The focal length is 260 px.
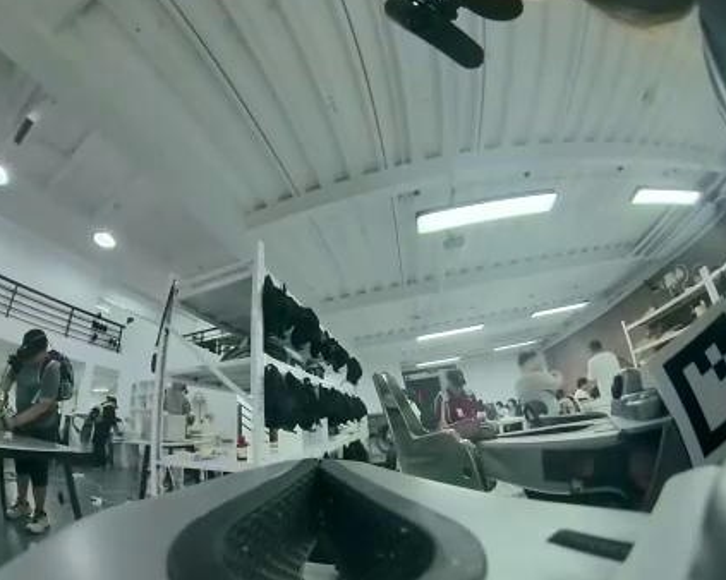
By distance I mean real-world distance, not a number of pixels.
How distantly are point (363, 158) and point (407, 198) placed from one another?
1.967 feet

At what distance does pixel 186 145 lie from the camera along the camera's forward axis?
146.8 cm

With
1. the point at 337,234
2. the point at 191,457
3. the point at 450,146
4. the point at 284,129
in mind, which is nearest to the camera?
the point at 191,457

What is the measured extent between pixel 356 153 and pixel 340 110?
36.2cm

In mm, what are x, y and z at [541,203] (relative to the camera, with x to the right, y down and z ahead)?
(1500, -756, 2025)

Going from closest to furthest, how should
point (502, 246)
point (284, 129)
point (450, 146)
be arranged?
point (284, 129) → point (450, 146) → point (502, 246)

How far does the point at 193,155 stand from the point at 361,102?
120.2 cm

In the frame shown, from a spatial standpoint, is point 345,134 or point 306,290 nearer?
point 345,134

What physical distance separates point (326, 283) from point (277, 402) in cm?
267.5

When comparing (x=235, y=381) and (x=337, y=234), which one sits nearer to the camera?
(x=235, y=381)

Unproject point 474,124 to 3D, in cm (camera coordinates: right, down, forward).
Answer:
(83.9, -122.6, 177.5)

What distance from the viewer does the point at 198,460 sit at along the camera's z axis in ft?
2.640

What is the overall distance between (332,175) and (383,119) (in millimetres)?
582

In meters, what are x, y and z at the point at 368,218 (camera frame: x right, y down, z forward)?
(0.057, -0.691, 2.533)

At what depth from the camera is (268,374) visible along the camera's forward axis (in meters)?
0.916

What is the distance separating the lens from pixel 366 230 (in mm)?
2691

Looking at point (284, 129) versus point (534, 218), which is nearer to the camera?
point (284, 129)

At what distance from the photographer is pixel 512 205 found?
203.6cm

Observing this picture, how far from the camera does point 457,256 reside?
131.56 inches

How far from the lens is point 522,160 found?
6.236 feet

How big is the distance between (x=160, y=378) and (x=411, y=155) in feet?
7.281

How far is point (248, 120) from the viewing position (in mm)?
1486

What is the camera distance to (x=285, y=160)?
182.1 cm
